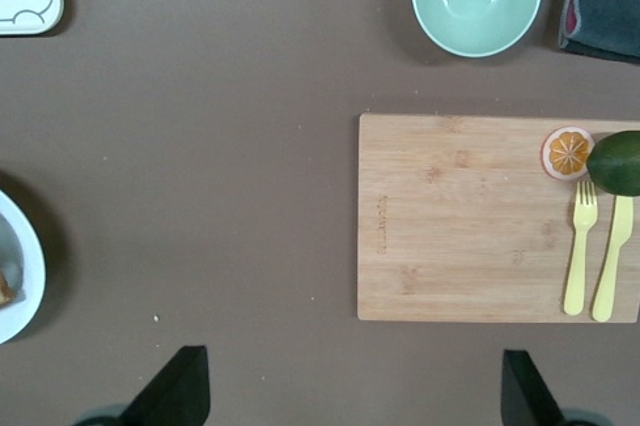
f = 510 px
the cutting board @ column 466, row 229 observed depth - 56 centimetres
the cutting board @ column 466, row 229 left or right of hand - right
